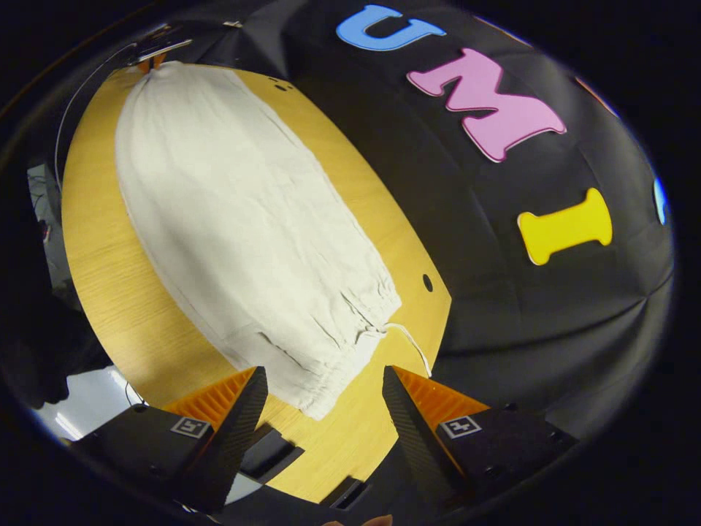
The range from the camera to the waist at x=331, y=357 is 25 cm.
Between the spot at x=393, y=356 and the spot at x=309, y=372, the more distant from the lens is the spot at x=393, y=356.
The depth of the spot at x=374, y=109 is 57 cm.
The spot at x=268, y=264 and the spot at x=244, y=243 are 4 cm apart.
